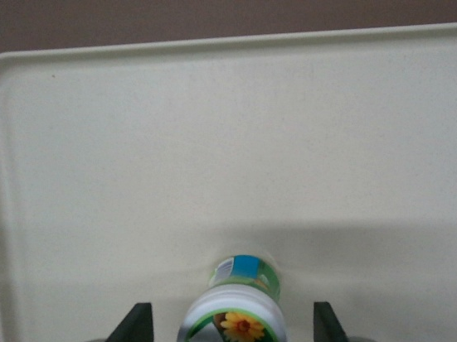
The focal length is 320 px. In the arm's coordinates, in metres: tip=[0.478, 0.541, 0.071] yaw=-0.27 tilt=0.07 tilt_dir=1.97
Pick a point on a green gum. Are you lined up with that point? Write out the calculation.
Green gum: at (233, 336)
Spot straight below the gripper: (234, 308)
Error right in the picture ≈ 0.000 m
Error up in the picture ≈ -0.011 m
Picture right, in the arm's axes = (cos(yaw), sin(yaw)) = (cos(-0.27), sin(-0.27)) = (0.964, -0.267)
Picture up, in the arm's axes = (-sin(yaw), cos(yaw)) = (0.267, 0.964)
Move = error right × picture right + error up × picture up = 0.000 × (0.964, -0.267) + (-0.011) × (0.267, 0.964) = (-0.003, -0.011) m
Target = tip + move = (0.478, 0.541) + (-0.003, -0.011) = (0.475, 0.530) m
Length of the move = √((-0.003)² + (-0.011)²) = 0.011 m
Lined up (within 0.02 m)? 0.011 < 0.02, so yes
